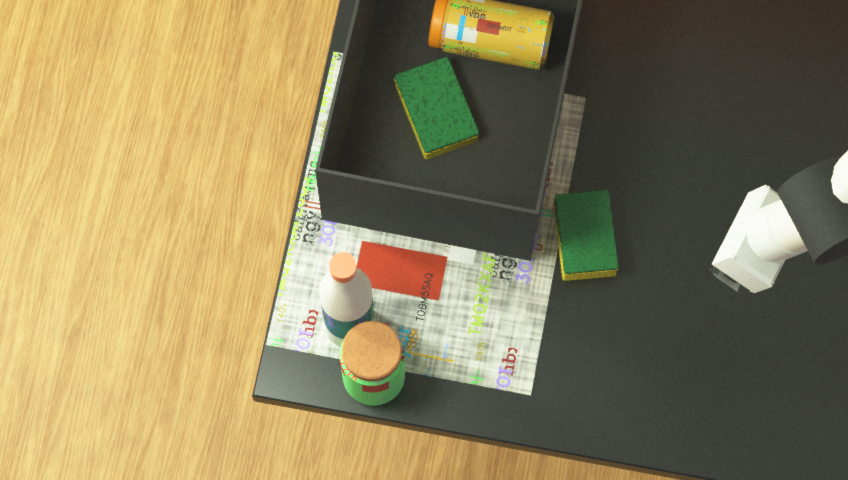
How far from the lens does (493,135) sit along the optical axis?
2.506 metres

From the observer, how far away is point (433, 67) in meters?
2.505

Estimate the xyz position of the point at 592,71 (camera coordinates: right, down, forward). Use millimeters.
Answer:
(211, -211, 2539)

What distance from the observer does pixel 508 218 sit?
7.643ft

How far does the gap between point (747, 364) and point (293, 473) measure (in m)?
1.051

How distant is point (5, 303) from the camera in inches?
131.62

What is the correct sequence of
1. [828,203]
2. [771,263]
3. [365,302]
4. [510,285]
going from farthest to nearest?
[510,285] → [365,302] → [771,263] → [828,203]

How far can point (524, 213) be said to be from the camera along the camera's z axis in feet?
7.554

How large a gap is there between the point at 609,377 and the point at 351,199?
1.226 feet

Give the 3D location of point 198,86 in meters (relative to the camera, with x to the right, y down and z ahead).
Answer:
(-0.387, -0.263, 3.469)

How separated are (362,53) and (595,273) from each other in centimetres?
40.3

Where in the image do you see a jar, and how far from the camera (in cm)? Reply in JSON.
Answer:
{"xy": [372, 363], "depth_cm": 229.2}

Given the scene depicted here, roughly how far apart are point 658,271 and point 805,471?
0.296 m

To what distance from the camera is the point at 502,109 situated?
8.259 feet

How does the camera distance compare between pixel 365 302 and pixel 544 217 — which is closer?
pixel 365 302

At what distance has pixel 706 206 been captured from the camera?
2.481m

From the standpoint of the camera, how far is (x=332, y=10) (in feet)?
11.532
